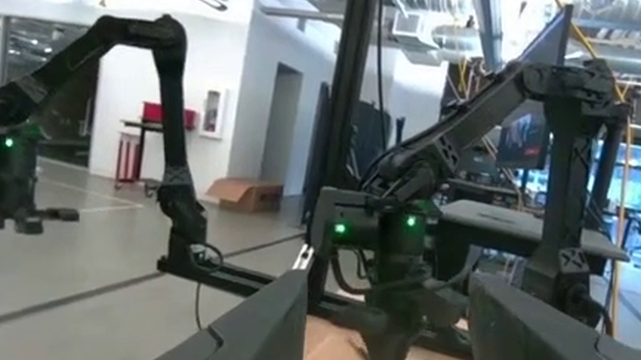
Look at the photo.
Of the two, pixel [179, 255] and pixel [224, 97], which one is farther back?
pixel [224, 97]

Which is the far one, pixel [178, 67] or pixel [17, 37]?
pixel [17, 37]

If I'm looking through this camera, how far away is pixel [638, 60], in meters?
4.6 metres

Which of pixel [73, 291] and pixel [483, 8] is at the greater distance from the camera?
pixel [483, 8]

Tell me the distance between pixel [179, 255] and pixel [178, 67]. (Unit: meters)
0.3 metres

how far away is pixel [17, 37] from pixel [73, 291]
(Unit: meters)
4.3 metres

